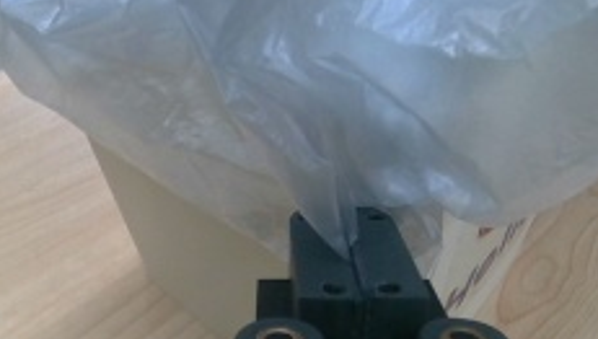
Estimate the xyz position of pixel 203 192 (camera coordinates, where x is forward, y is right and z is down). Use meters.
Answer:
(0.127, -0.022, 0.005)

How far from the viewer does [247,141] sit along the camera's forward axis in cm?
10.4

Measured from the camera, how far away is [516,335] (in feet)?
0.76

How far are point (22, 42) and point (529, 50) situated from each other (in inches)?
3.85

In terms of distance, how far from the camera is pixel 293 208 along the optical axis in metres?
0.11

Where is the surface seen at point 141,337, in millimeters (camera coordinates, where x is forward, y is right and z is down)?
(232, -67, 72)

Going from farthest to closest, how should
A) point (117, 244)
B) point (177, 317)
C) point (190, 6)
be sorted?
point (117, 244)
point (177, 317)
point (190, 6)

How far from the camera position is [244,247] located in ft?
0.54

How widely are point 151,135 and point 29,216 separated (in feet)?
0.67

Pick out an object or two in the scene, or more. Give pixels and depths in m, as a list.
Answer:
- bin [182,252]: 0.206 m

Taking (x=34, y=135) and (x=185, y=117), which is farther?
(x=34, y=135)

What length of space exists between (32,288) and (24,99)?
0.16m

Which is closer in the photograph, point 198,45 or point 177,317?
point 198,45

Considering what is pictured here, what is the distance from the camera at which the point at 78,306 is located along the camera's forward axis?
0.24 meters

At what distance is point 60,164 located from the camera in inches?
12.51

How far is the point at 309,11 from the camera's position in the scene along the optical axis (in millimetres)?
96

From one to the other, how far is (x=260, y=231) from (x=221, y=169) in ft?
0.07

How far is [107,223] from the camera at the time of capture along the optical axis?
28.2 centimetres
